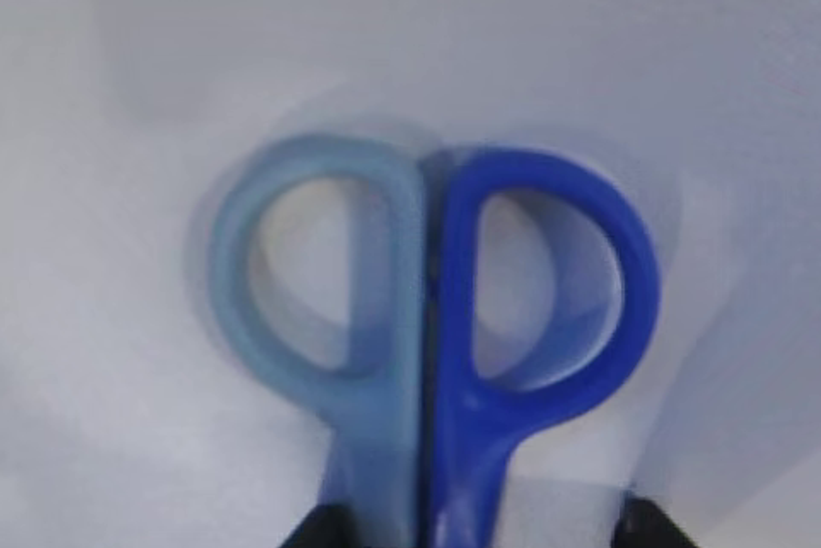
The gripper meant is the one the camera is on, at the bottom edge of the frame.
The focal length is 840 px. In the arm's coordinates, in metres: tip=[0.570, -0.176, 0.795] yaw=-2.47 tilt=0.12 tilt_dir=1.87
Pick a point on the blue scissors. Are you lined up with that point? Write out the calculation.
Blue scissors: at (422, 485)
Going straight down, the gripper lands at: (476, 526)
Gap right in the image ≈ -0.007 m
Gap up in the image ≈ 0.012 m
Image right, in the arm's axes = (cos(yaw), sin(yaw)) = (cos(-2.47), sin(-2.47)) = (-0.783, -0.622)
Image up, in the arm's axes = (-sin(yaw), cos(yaw)) = (0.622, -0.783)
Move = gap right * image right + gap up * image up = -0.007 * (-0.783, -0.622) + 0.012 * (0.622, -0.783) = (0.013, -0.005) m
New position = tip + move = (0.570, -0.176) + (0.013, -0.005) = (0.583, -0.181) m
Distance to move = sqrt(0.013^2 + (-0.005)^2) = 0.014 m
Lined up (within 0.02 m)? 0.014 < 0.02, so yes
